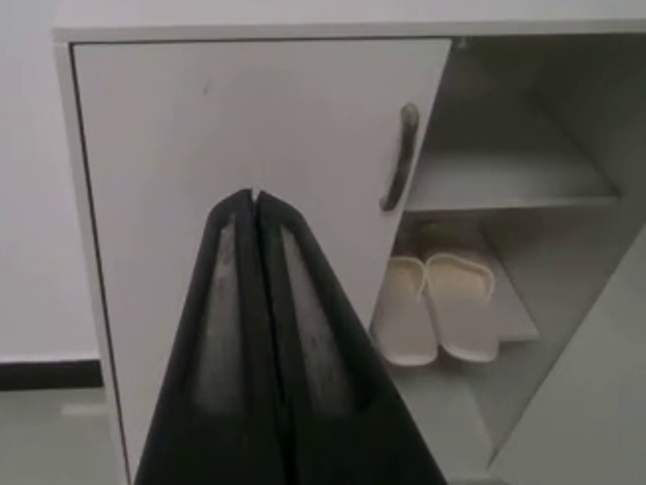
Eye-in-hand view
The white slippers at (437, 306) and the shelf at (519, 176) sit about 21.0 cm from each other.
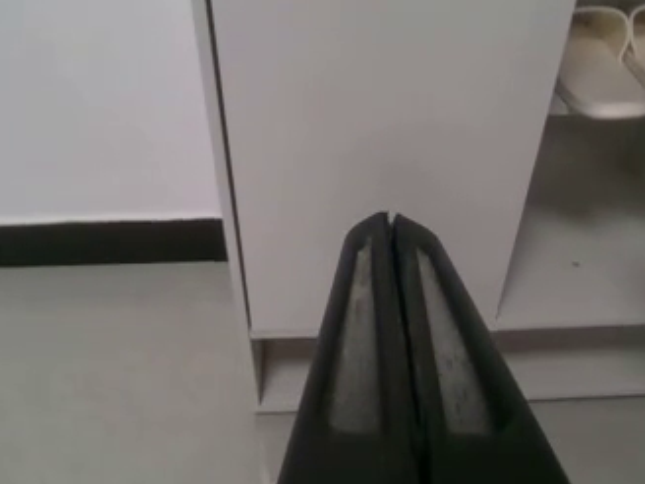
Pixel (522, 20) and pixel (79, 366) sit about 68.8 cm from each other.
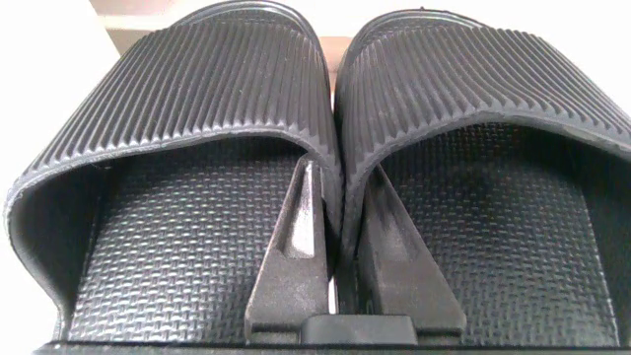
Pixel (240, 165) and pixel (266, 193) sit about 1.9 cm from each other.
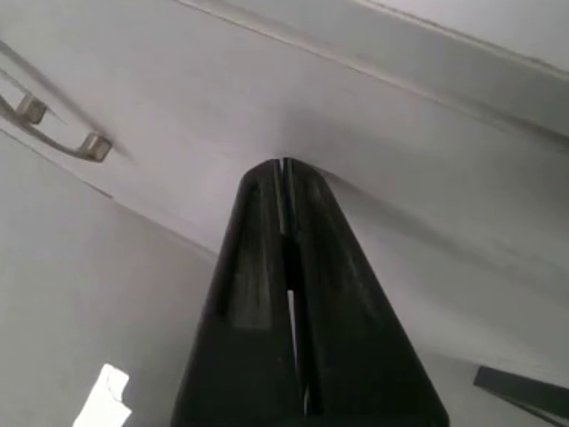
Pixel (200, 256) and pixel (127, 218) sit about 16.9 cm from each other.
